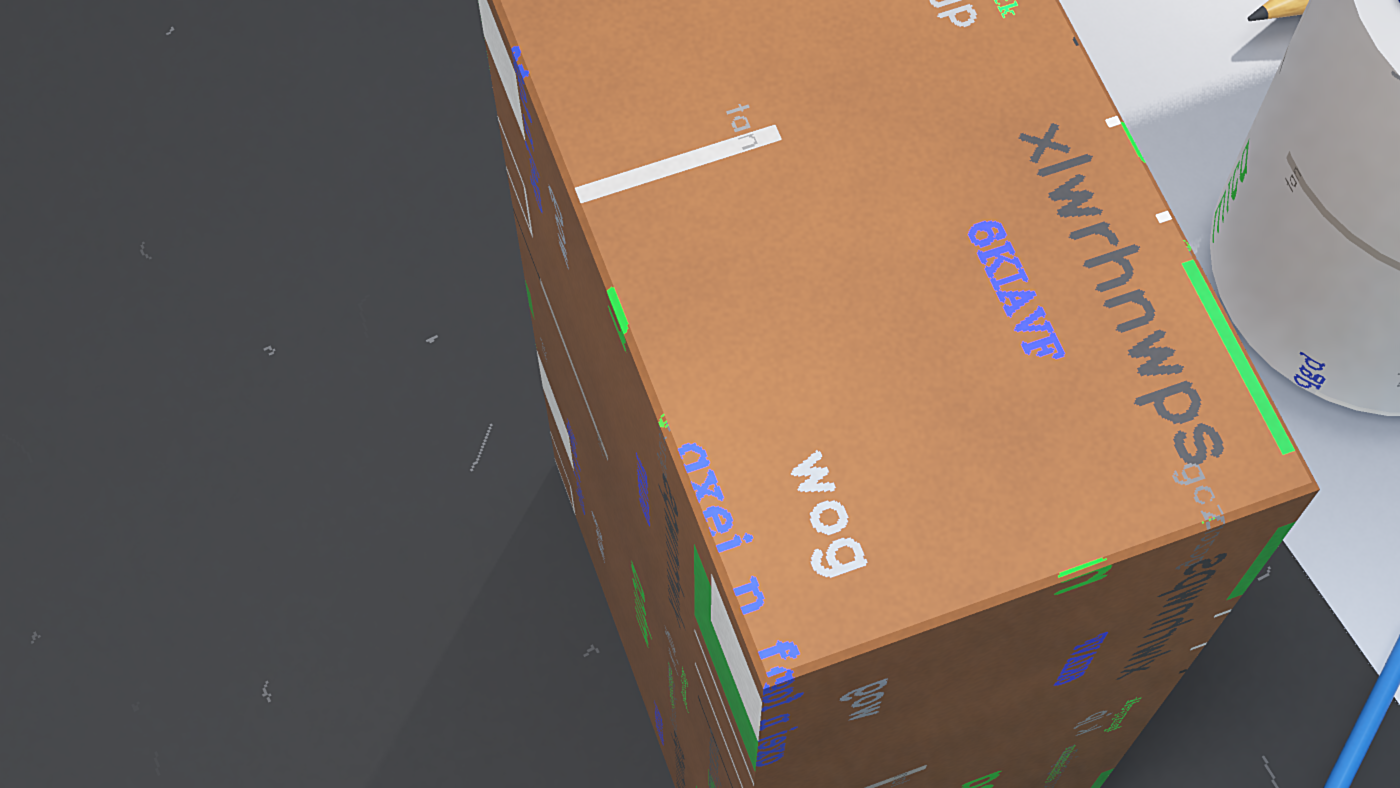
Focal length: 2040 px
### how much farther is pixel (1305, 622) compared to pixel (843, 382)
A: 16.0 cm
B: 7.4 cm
A

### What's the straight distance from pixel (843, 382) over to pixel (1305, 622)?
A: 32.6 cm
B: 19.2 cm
B

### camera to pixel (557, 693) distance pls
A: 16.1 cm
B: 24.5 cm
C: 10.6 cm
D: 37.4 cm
D

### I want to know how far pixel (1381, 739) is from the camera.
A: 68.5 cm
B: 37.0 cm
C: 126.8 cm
B

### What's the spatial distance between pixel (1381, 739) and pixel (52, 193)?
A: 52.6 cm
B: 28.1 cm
B

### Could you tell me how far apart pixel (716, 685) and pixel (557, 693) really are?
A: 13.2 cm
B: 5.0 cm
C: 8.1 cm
A

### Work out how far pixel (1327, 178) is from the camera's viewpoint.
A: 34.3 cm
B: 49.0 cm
A

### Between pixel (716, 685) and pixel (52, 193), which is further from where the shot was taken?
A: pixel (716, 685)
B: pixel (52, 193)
B

